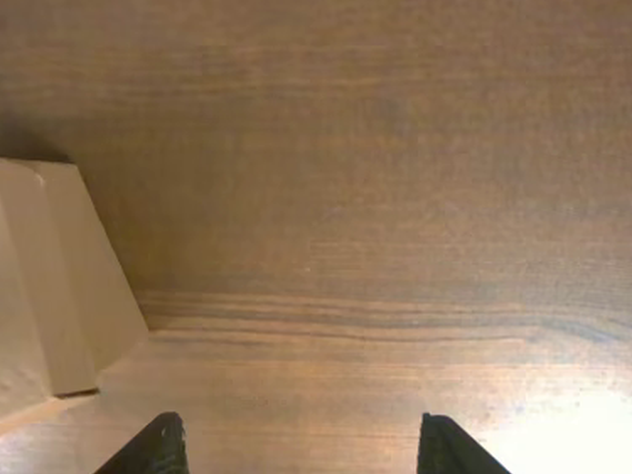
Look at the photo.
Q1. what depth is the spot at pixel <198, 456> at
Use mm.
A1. 403 mm.

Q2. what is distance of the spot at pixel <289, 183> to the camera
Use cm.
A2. 38.1 cm.

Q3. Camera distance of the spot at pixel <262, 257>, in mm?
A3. 387 mm.

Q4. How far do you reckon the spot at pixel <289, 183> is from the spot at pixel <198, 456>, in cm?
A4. 21.3 cm.

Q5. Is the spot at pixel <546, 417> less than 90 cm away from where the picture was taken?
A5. Yes.

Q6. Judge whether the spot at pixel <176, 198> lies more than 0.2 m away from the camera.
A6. Yes.

